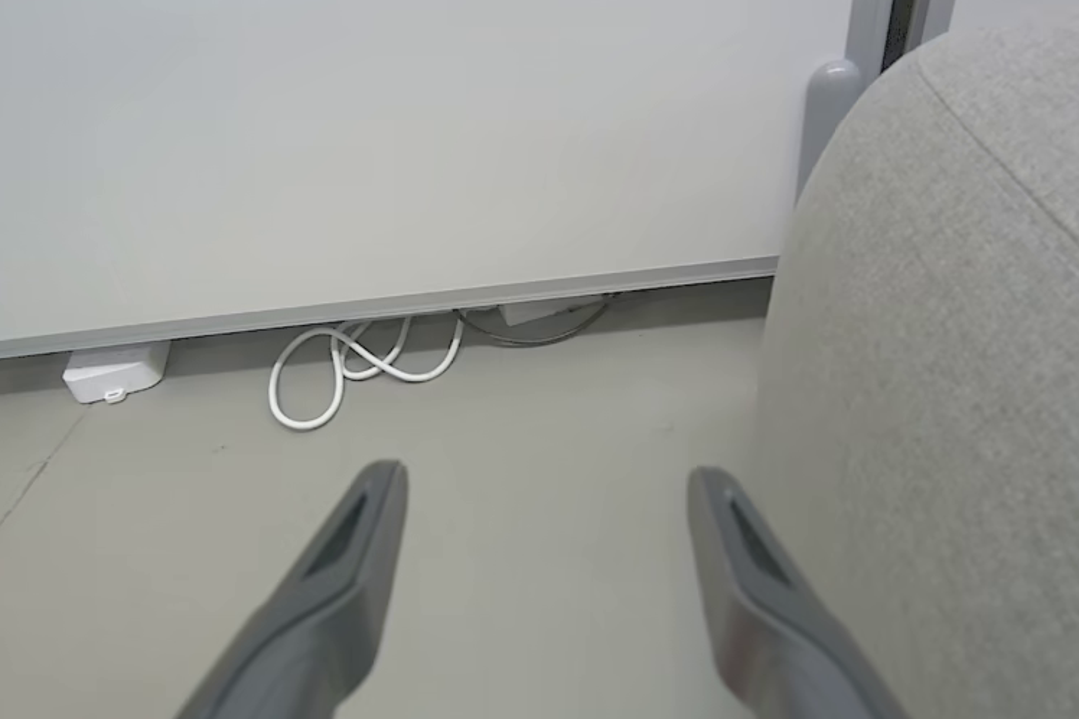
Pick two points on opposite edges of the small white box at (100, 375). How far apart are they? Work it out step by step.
Physical size ≈ 9.9 cm
Edge pixels: (64, 380), (163, 369)
Apparent size = √((163 − 64)² + (380 − 369)²) = 100 px
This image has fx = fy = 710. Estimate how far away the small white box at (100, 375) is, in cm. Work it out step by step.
Depth = focal length × physical size ÷ apparent size = 710 × 9.9 ÷ 100 = 70.3 cm
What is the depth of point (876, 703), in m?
0.068
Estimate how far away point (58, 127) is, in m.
0.563
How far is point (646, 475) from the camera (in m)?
0.588
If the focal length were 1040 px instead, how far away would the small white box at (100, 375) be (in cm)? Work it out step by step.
Depth = focal length × physical size ÷ apparent size = 1040 × 9.9 ÷ 100 = 103.0 cm
